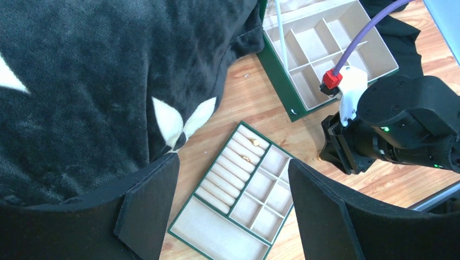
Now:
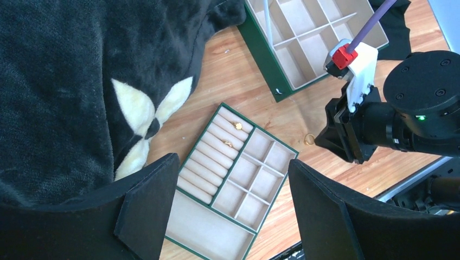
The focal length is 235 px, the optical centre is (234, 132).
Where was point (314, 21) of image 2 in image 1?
[327, 49]
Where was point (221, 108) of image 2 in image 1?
[240, 125]
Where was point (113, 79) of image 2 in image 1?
[153, 97]
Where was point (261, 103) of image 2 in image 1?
[277, 122]
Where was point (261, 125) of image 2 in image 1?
[277, 142]
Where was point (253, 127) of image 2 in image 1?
[269, 144]
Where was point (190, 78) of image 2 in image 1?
[214, 98]
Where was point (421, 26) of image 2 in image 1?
[433, 53]
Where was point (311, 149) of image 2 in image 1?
[325, 167]
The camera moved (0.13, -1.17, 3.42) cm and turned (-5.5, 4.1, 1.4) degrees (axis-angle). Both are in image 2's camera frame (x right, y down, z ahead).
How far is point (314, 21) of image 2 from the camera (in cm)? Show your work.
In image 1: (327, 49)
Lens distortion: small
Corrected for the turn = (327, 49) rotated by (5.5, -4.1, -1.4) degrees = (309, 23)
Parallax in x = 309 - 314 = -5 px, too small to triangulate
Estimated depth ≈ 45.3 cm
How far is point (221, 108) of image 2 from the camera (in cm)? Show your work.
In image 1: (240, 125)
Lens distortion: small
Corrected for the turn = (240, 125) rotated by (5.5, -4.1, -1.4) degrees = (223, 102)
Parallax in y = 102 - 108 = -6 px, too small to triangulate
Estimated depth ≈ 37.7 cm
